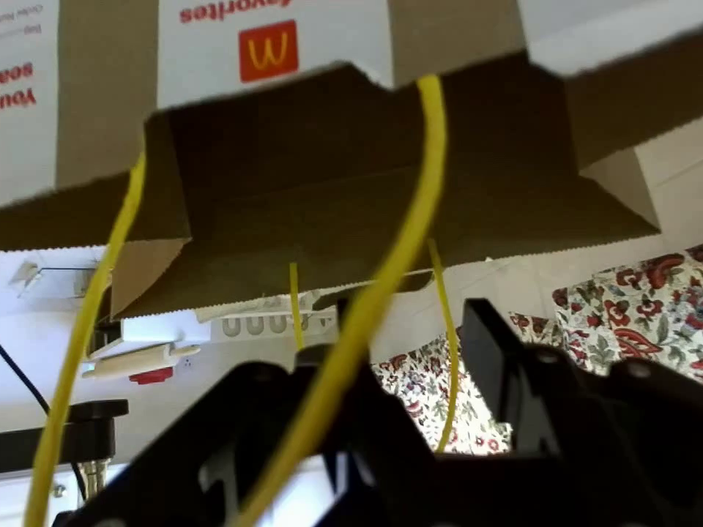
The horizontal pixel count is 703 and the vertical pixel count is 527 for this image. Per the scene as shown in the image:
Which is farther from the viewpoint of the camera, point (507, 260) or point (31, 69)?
point (507, 260)

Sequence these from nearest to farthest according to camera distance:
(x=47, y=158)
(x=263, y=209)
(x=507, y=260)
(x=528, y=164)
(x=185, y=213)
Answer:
1. (x=47, y=158)
2. (x=185, y=213)
3. (x=528, y=164)
4. (x=263, y=209)
5. (x=507, y=260)

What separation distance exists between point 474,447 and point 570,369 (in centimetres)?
88.0

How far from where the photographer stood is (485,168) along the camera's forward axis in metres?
0.28

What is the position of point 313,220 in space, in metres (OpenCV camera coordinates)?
(-0.022, -0.024, 0.300)

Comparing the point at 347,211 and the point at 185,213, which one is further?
the point at 347,211

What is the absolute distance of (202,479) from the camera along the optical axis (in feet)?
0.29

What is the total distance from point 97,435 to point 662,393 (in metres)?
0.34

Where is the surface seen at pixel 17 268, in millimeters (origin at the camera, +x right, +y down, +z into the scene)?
(-808, 13, 1252)

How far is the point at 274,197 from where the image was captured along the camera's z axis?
300 millimetres

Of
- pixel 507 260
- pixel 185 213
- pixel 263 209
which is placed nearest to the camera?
pixel 185 213

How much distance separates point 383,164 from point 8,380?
169.3cm

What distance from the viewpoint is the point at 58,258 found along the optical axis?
3.994ft

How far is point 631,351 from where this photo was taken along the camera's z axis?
1.926 feet

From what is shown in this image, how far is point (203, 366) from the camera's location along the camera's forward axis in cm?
162.6

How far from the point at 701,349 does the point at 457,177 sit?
0.40 metres

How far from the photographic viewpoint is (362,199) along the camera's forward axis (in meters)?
0.30

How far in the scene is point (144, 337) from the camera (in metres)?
1.24

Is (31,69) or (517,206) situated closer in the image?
(31,69)

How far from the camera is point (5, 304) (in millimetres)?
1500

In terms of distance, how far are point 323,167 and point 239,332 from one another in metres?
1.46

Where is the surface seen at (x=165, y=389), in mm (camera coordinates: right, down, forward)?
(-552, 376, 1563)

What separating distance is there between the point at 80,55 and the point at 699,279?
574mm
